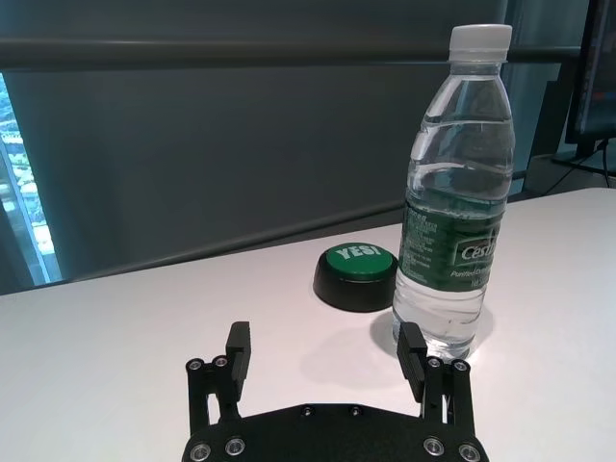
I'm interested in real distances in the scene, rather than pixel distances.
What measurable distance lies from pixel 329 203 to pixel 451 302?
815 millimetres

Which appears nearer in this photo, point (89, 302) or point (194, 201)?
point (89, 302)

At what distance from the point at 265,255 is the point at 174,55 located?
0.330 meters

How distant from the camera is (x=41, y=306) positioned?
13.98 inches

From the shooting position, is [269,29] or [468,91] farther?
[269,29]

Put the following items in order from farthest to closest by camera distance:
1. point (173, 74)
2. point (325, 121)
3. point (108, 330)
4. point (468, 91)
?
point (325, 121), point (173, 74), point (108, 330), point (468, 91)

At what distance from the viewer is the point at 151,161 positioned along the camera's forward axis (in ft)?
2.594

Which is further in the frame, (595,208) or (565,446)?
(595,208)

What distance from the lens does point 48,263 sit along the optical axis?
0.778m

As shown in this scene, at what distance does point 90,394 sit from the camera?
0.868 ft

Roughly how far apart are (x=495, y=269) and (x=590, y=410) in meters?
0.178

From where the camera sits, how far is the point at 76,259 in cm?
80.1

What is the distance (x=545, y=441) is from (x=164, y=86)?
788 mm

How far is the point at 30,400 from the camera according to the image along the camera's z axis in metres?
0.259

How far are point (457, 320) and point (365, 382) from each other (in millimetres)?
78

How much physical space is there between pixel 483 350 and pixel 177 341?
0.814 feet

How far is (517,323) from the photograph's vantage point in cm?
32.6

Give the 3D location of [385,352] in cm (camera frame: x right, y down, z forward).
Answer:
(6.5, 9.3, 29.7)

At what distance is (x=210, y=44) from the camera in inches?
21.99

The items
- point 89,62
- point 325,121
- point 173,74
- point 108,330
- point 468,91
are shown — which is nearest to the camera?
point 468,91

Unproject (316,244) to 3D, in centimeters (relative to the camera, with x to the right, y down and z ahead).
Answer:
(1.6, 1.2, 46.4)

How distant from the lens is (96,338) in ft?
1.038

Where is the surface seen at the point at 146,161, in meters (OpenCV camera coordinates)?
(-0.328, -0.155, 0.787)
